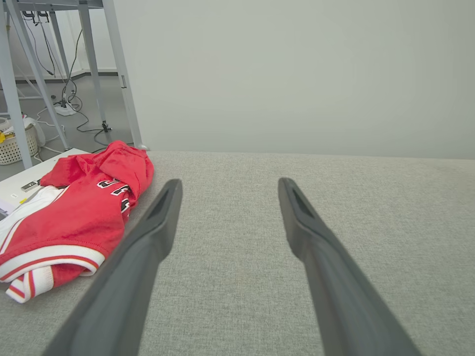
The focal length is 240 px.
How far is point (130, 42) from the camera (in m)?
0.574
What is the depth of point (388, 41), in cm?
48.5
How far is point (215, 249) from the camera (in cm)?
24.9
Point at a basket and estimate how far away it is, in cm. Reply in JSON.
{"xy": [4, 154], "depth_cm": 103.2}
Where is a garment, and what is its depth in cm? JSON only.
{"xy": [57, 245], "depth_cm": 21.3}
